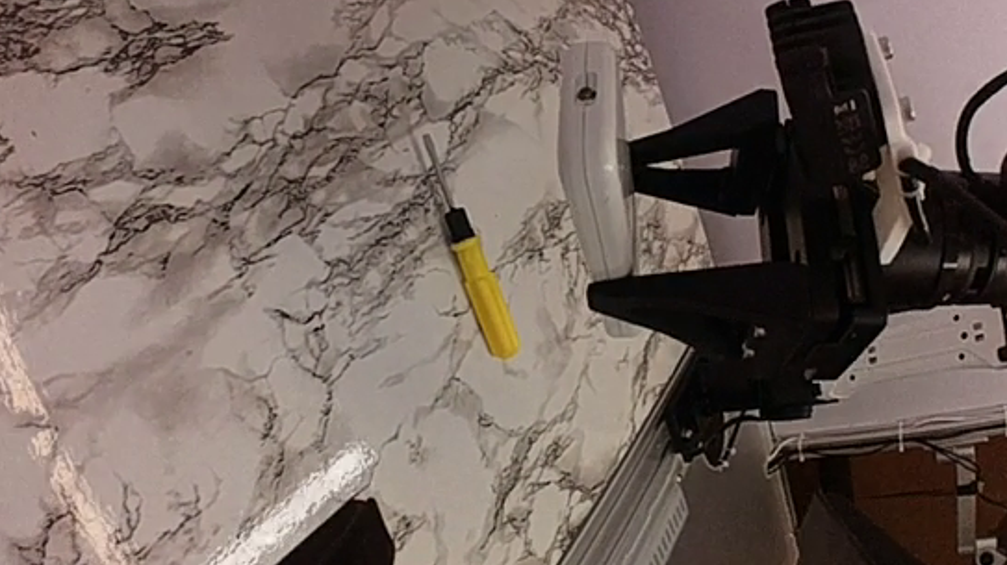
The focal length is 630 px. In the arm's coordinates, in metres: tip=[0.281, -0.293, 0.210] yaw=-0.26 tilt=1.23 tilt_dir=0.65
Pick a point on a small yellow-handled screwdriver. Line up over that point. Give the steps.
Small yellow-handled screwdriver: pixel (484, 291)
Going straight down, the gripper lands at: (143, 463)
Error right in the picture ≈ 0.186 m
Error up in the picture ≈ 0.120 m
Picture right, in the arm's axes = (cos(yaw), sin(yaw)) = (cos(-0.26), sin(-0.26)) = (0.966, -0.257)
Picture up, in the arm's axes = (-sin(yaw), cos(yaw)) = (0.257, 0.966)
Move = error right × picture right + error up × picture up = 0.186 × (0.966, -0.257) + 0.120 × (0.257, 0.966) = (0.211, 0.068) m
Target = tip + move = (0.281, -0.293) + (0.211, 0.068) = (0.492, -0.225) m
Length of the move = √(0.211² + 0.068²) = 0.222 m
Lined up before the move (within 0.02 m)? 0.222 ≥ 0.02, so no
